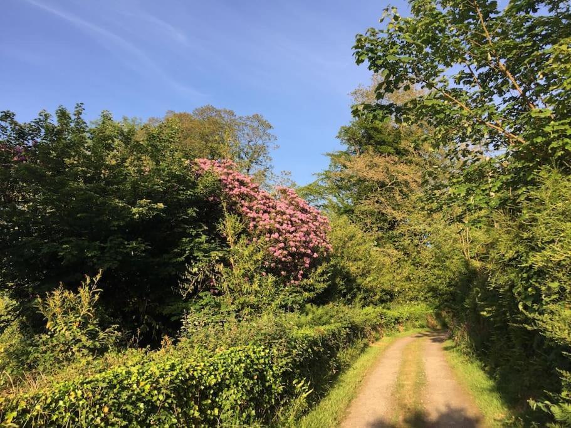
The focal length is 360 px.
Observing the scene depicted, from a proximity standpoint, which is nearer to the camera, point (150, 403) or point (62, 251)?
point (150, 403)

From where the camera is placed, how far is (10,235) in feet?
29.6

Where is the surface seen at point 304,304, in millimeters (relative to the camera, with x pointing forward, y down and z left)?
(12422, 3122, -672)

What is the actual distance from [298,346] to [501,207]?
4.36 meters

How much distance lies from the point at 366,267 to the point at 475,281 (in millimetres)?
9747

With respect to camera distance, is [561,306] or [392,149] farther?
[392,149]

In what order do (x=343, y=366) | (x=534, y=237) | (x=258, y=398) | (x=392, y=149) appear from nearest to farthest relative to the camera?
1. (x=534, y=237)
2. (x=258, y=398)
3. (x=343, y=366)
4. (x=392, y=149)

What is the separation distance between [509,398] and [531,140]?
4563 millimetres

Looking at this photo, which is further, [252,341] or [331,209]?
[331,209]

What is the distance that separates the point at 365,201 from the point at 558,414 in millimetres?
26526

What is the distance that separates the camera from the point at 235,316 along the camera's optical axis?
8117mm

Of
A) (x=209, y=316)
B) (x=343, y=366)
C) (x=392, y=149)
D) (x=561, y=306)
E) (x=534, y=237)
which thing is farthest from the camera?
(x=392, y=149)

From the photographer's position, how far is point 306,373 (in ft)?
23.5

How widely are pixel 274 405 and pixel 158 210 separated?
20.6 ft

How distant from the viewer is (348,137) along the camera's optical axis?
34312 mm

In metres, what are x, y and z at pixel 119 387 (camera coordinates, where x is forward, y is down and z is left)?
(3.62, 1.75, 1.67)

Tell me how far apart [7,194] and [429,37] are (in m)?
10.8

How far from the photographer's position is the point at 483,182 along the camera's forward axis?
6230mm

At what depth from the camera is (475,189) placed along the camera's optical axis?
621cm

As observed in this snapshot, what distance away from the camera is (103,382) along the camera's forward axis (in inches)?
139

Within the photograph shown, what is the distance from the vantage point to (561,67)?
15.6ft

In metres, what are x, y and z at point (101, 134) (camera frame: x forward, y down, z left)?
(10.47, -2.32, 5.35)

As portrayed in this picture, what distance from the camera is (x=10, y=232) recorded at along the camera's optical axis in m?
9.03
